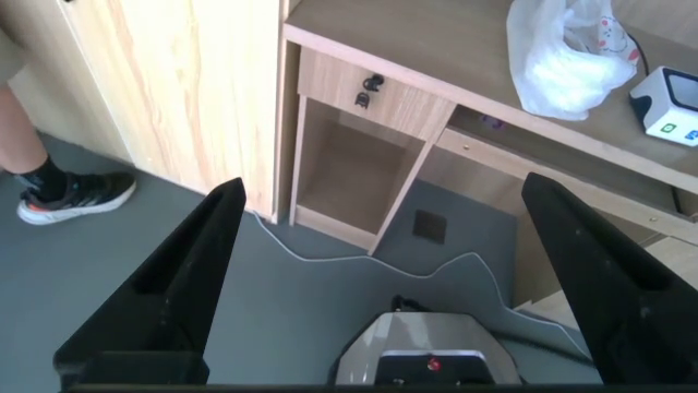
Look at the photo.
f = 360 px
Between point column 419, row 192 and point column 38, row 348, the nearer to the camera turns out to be point column 38, row 348.
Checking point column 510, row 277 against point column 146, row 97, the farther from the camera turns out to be point column 510, row 277.
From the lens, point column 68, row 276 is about 96.7 centimeters away.
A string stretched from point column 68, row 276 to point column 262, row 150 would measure 64.9 centimeters.
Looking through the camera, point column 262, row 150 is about 86.3 centimeters away.
